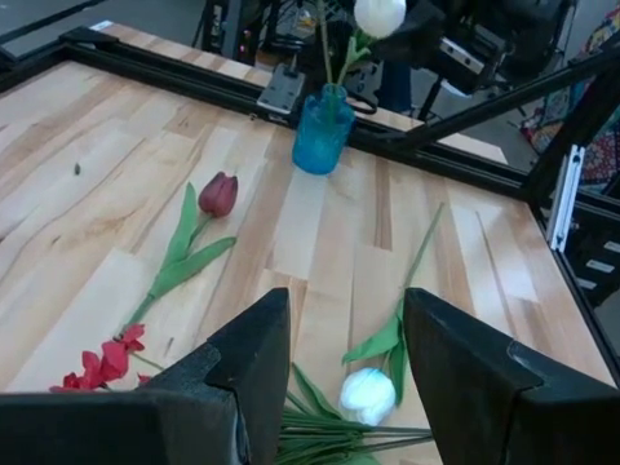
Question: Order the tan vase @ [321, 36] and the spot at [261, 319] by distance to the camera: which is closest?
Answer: I don't see a tan vase.

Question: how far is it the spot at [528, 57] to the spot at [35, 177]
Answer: Estimated: 20 inches.

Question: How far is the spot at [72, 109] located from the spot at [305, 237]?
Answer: Best guess: 13 inches.

